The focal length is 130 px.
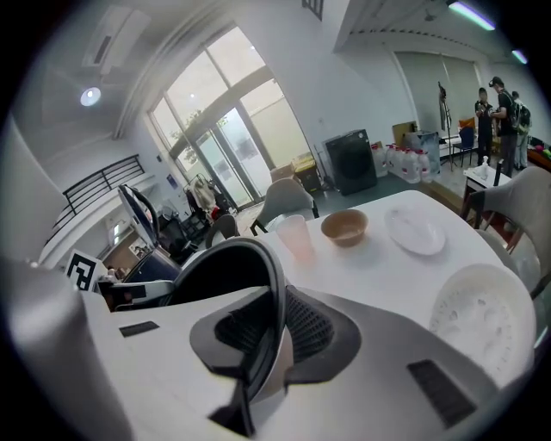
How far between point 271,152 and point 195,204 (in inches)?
117.11

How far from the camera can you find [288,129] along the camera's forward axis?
294.7 centimetres

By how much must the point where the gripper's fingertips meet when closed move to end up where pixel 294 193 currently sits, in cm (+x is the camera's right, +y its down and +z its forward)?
(18.2, -32.7, 109.3)

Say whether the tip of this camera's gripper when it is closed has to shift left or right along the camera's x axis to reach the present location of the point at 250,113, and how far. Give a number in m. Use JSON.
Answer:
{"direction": "left", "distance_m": 0.676}

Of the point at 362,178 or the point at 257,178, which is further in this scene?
the point at 257,178

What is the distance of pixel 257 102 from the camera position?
2.658 metres

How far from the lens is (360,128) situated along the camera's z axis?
2.311m

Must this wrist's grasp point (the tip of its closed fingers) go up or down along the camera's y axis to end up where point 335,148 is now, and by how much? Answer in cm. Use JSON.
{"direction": "up", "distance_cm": 128.9}

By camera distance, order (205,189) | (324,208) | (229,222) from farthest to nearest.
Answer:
(205,189)
(324,208)
(229,222)

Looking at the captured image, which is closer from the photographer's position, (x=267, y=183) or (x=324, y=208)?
(x=324, y=208)

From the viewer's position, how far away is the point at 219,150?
354.9cm

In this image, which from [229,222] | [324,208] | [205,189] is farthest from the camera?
[205,189]

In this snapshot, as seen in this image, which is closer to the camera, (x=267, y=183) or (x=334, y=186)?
(x=334, y=186)

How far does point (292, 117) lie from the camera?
275.7 centimetres

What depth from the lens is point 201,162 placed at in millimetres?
3765

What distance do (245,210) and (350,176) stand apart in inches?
134.43

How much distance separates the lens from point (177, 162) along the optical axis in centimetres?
388.6

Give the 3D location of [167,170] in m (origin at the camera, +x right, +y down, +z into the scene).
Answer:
(-3.860, -1.875, 3.709)

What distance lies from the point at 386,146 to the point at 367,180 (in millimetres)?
1133

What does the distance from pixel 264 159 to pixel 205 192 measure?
84.05 inches

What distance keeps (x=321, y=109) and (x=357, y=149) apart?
4.630ft

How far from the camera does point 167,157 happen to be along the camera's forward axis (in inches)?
141.45

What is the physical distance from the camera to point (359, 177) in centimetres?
207.8

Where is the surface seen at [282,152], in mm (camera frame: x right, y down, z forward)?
(183, -1927, 3324)

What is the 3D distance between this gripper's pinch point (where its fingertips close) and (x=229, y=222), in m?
1.734

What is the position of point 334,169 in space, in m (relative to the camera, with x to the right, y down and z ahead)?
(1.033, -0.948, 2.123)

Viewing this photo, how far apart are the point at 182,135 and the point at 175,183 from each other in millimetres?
1711
